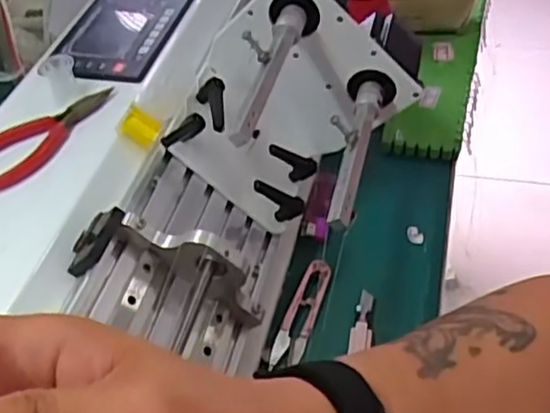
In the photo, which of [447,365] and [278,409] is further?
[447,365]

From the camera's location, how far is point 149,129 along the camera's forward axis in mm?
470

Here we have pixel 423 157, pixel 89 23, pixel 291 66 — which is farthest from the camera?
pixel 423 157

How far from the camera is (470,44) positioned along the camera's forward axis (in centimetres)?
77.3

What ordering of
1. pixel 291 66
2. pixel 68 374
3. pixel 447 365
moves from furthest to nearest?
1. pixel 291 66
2. pixel 447 365
3. pixel 68 374

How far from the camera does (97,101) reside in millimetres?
492

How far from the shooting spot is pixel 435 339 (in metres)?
0.340

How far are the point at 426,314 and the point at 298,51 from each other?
228 millimetres

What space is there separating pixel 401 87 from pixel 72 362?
34.7 cm

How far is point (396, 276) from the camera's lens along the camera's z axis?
53.9 centimetres

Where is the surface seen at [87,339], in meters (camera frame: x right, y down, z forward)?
(-0.067, 0.047, 0.231)

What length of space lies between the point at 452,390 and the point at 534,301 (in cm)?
9.6

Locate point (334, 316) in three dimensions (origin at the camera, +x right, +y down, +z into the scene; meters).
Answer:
(0.046, 0.085, 0.508)

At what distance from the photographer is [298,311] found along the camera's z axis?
51.3 cm

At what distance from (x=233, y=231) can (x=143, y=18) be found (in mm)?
220

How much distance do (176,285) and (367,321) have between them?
0.512ft

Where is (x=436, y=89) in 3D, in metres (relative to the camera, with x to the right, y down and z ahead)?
(0.169, -0.122, 0.696)

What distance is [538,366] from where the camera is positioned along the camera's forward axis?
34.6cm

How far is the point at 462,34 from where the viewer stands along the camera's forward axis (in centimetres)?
77.7

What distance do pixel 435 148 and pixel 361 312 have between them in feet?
0.683

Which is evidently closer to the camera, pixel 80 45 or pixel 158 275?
pixel 158 275

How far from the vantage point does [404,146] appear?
64.2 cm

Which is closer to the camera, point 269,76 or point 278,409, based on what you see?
point 278,409
